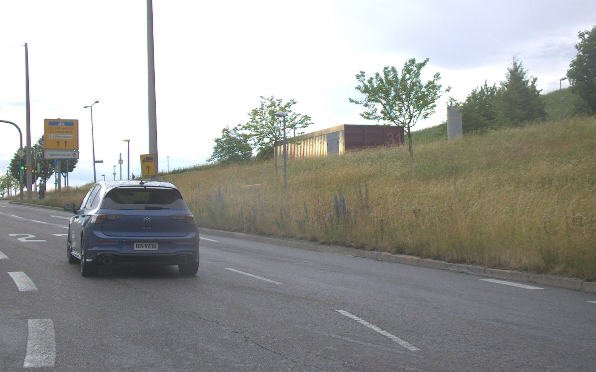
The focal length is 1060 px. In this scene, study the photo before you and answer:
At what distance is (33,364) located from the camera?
8664mm

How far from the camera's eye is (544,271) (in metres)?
16.3

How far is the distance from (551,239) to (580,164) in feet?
63.2

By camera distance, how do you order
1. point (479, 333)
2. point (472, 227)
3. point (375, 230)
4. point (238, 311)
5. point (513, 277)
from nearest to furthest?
1. point (479, 333)
2. point (238, 311)
3. point (513, 277)
4. point (472, 227)
5. point (375, 230)

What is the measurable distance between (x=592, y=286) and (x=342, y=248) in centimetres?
848

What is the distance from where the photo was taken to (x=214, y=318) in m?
11.3

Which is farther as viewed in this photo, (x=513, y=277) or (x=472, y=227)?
(x=472, y=227)

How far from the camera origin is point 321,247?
78.6 ft

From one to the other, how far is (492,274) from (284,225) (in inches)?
429

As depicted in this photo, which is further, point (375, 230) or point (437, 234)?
point (375, 230)

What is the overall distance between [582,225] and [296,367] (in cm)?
1086

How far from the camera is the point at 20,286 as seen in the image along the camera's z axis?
1469 cm

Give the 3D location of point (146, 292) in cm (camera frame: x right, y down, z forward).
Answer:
(-190, 140, 1356)

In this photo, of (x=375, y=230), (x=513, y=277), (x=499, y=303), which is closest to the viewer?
(x=499, y=303)

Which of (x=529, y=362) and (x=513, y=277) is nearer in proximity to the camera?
(x=529, y=362)

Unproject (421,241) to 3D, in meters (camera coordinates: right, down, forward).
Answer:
(2.45, 1.16, 20.77)

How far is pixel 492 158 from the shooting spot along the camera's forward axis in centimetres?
4491

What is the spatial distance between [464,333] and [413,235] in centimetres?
1105

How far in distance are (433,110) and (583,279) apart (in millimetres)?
28225

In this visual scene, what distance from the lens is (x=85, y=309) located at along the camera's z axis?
12.0 m

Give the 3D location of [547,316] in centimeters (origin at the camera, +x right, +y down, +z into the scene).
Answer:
(279, 149, 1180)

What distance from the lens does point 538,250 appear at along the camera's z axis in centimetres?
1791

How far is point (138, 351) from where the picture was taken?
9.14 m
